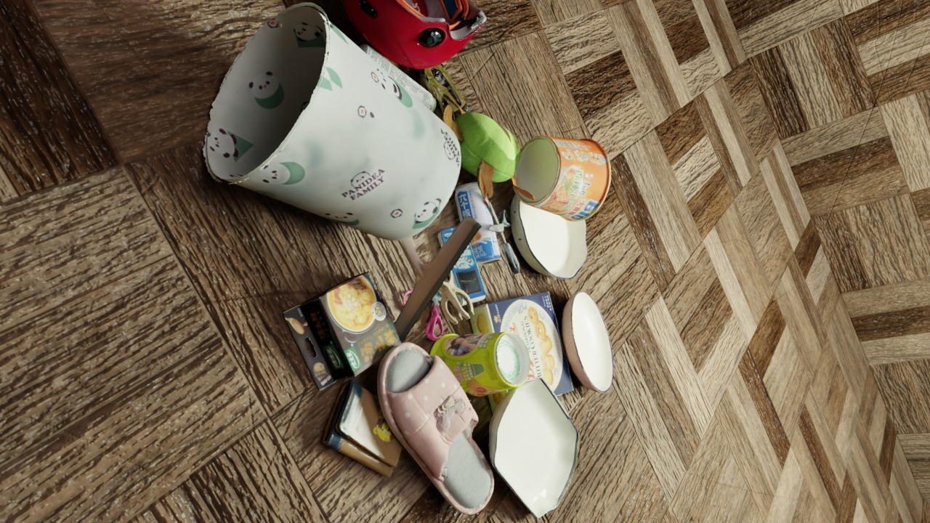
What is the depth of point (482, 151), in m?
1.035
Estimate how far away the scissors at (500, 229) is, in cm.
112.5
